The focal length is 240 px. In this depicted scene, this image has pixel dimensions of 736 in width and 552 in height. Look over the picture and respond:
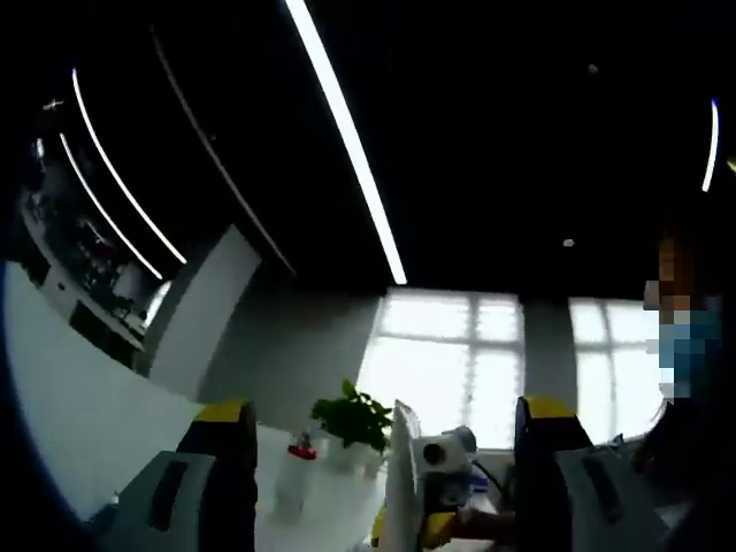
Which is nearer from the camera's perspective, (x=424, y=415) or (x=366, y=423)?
(x=366, y=423)

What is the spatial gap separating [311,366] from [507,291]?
2.65 metres

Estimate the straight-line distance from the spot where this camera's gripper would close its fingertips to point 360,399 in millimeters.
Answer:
1035

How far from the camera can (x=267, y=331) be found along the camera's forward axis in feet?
11.05

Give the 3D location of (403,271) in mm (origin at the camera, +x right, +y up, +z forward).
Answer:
(245, 199, 2647)

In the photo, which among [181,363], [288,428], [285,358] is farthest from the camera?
[285,358]

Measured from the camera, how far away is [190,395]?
2.01 metres

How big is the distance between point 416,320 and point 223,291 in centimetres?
244.4

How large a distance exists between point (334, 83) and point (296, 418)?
3235 millimetres

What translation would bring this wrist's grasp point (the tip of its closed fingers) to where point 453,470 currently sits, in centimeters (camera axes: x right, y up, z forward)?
(8.2, -14.5, 7.9)

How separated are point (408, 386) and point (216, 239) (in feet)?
9.51

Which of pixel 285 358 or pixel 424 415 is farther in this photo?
pixel 285 358

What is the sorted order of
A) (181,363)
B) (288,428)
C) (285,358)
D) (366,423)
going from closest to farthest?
(366,423)
(181,363)
(288,428)
(285,358)

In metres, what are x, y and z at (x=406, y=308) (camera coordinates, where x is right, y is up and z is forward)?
(0.327, -0.232, 3.067)

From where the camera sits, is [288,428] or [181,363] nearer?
[181,363]

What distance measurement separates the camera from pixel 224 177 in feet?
6.90

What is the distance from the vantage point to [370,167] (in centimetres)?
183.8

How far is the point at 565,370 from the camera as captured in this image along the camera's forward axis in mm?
2004

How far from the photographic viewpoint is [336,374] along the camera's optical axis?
2.72 m

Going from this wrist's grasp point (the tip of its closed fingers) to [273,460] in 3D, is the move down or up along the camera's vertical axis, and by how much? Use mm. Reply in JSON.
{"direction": "down", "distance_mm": 451}

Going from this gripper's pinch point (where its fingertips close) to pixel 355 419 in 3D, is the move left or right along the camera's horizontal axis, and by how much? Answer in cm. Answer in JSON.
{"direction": "left", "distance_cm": 9.8}

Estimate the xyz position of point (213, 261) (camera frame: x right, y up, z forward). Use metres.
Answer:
(-2.007, 0.345, 2.427)

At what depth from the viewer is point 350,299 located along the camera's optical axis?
335.3 cm

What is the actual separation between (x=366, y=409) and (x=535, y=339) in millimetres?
2313

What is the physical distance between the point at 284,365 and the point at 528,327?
3079 millimetres

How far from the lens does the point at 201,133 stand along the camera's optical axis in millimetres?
1600

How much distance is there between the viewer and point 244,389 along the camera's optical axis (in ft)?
9.26
